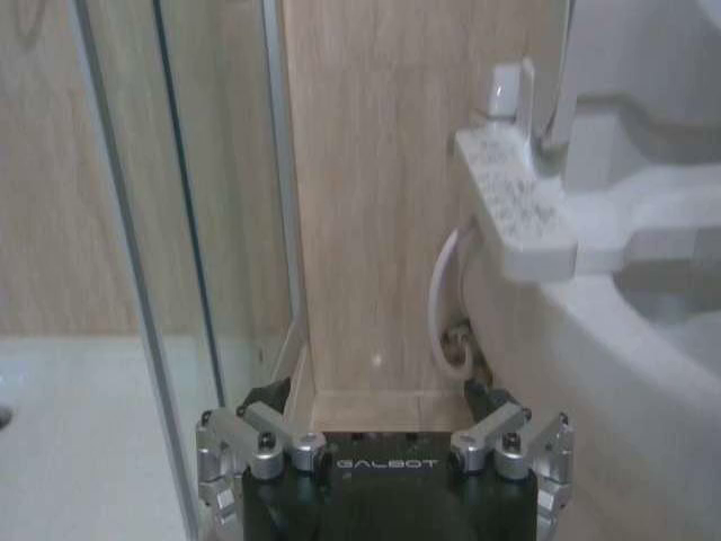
1. Is point <389, 395> more in the foreground than point <159, 344>?
1) No
2) Yes
1
2. Is point <135, 94> more in the foreground than point <411, 324>?
1) Yes
2) No
1
3. Is point <620, 398> more in the foreground than point <619, 183>?
1) No
2) Yes
2
4. Let me check the distance from point <135, 94> to point <637, 347>.
1) 49.7cm
2) 35.2cm
1
5. Point <620, 398> to point <411, 324>, how far?
1) 183.1cm
2) 51.6cm
3) 97.2cm
2
